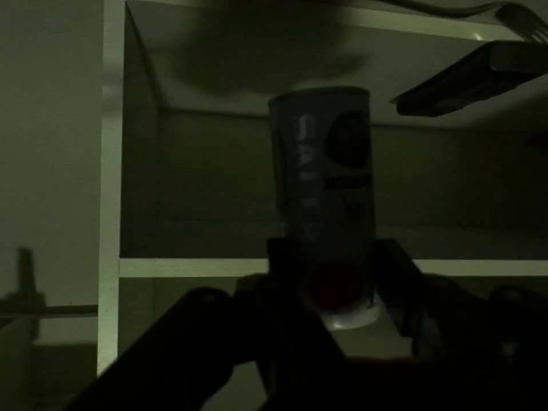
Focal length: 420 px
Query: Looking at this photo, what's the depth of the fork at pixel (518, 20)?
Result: Depth: 30.6cm.
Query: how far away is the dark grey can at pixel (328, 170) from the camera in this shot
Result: 15.5cm from the camera.
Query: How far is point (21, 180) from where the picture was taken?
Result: About 62.1cm from the camera.
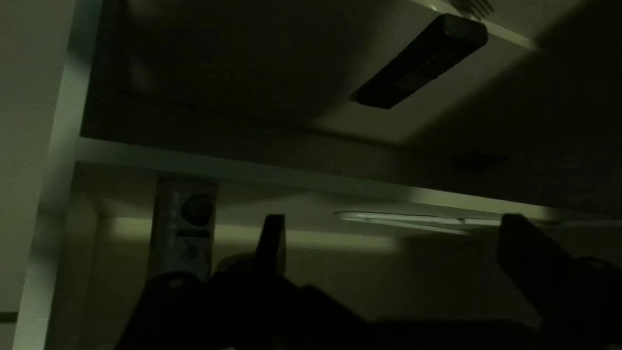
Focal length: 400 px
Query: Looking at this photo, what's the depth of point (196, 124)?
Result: Depth: 63.6cm.
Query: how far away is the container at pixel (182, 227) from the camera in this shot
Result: 25.3cm from the camera.
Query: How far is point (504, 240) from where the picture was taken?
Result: About 15.5cm from the camera.
